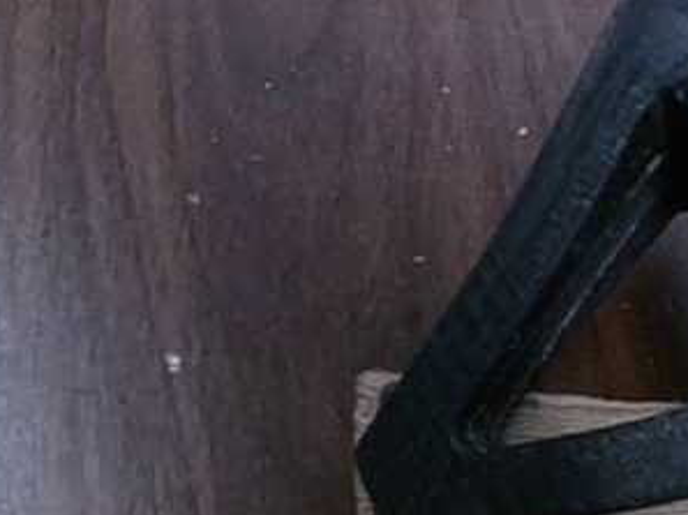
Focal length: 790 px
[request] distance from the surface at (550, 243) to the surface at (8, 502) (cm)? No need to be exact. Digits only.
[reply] 8
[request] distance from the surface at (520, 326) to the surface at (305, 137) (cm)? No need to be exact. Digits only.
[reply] 6
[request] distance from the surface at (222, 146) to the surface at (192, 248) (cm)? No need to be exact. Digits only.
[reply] 2
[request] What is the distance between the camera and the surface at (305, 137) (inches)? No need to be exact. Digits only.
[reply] 5
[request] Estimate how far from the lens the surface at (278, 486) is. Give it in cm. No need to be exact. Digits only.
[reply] 11
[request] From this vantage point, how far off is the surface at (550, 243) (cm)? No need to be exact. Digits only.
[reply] 9
